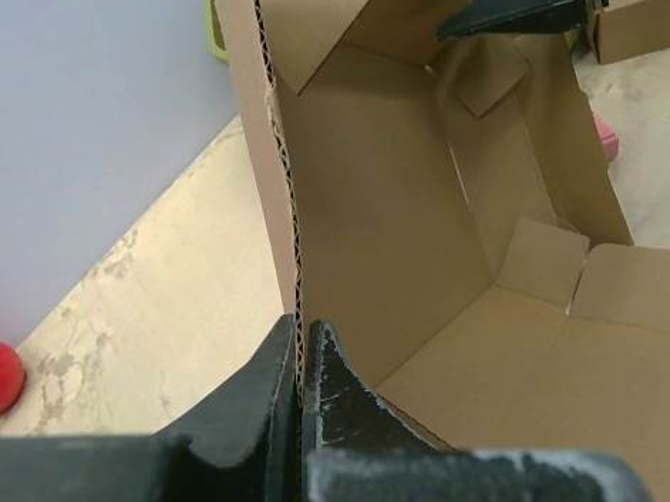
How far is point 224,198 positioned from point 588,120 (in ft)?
1.35

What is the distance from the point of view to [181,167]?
28.16 inches

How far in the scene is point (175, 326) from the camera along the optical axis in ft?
1.80

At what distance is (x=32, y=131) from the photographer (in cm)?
56.7

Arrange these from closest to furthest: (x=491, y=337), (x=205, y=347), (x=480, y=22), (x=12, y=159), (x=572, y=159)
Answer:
(x=480, y=22) → (x=491, y=337) → (x=572, y=159) → (x=205, y=347) → (x=12, y=159)

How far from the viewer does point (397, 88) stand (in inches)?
14.22

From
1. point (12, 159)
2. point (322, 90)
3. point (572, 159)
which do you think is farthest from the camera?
point (12, 159)

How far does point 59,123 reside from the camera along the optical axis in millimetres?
585

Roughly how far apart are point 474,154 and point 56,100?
17.17 inches

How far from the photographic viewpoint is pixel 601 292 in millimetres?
394

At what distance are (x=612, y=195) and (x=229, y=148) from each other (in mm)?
474

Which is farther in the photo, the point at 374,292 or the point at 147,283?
the point at 147,283

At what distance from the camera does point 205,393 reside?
48.6 centimetres

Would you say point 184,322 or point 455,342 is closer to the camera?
point 455,342

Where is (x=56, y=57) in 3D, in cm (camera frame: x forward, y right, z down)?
(56.3, -28.6, -19.9)

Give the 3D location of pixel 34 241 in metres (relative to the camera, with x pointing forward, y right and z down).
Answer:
(0.602, -0.327, -0.011)

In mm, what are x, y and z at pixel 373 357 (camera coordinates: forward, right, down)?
(284, 20, 54)

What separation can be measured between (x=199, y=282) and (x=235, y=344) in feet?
0.33

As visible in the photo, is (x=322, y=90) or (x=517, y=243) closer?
(x=322, y=90)

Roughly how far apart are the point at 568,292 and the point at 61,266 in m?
0.53

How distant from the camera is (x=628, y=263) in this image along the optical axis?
0.39 meters

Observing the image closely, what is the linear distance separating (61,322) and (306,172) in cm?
46.9

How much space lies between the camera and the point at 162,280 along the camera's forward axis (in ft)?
1.96
